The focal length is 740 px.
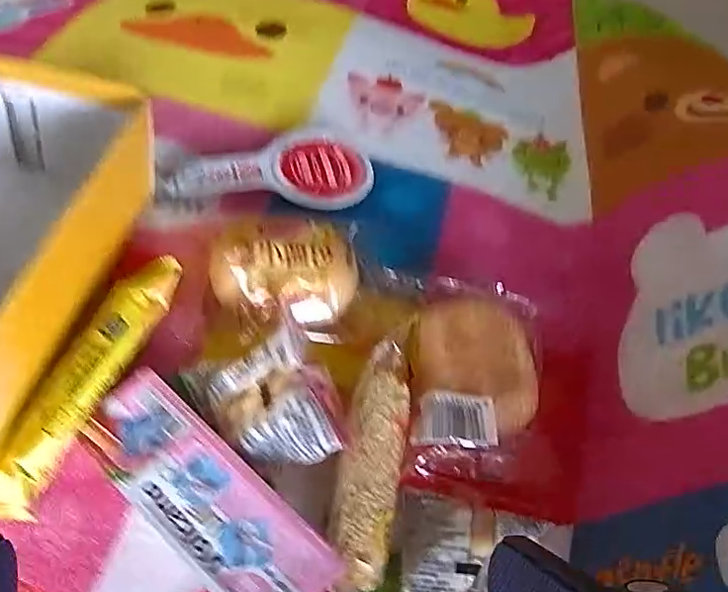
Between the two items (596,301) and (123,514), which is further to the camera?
(596,301)

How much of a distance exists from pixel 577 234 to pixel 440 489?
0.20m

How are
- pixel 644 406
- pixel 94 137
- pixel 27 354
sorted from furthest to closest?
pixel 94 137
pixel 644 406
pixel 27 354

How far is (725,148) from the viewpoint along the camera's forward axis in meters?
0.39

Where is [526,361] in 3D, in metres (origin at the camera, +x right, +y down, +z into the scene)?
(0.075, 0.029, 0.333)

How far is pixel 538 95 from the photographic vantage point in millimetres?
551

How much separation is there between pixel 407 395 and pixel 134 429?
11.7 cm

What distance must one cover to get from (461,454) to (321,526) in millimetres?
69

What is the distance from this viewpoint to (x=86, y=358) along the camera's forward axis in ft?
1.00

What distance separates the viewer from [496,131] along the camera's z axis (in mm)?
501

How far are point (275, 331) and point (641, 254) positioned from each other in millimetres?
202

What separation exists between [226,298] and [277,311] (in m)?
0.03

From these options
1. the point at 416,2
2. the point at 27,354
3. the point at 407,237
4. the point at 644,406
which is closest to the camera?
the point at 27,354

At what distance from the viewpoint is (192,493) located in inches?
10.90

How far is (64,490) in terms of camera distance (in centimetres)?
28.9

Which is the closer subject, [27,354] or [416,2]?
[27,354]

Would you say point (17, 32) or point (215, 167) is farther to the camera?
point (17, 32)

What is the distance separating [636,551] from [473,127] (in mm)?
308

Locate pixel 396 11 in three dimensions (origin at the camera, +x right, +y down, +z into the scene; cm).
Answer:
(3.5, -25.3, 62.7)

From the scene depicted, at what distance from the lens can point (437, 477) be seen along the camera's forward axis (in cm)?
31.1

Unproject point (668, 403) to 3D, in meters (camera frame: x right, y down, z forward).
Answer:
(0.138, 0.045, 0.309)

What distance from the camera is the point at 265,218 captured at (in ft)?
1.18

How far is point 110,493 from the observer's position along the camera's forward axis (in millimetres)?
293
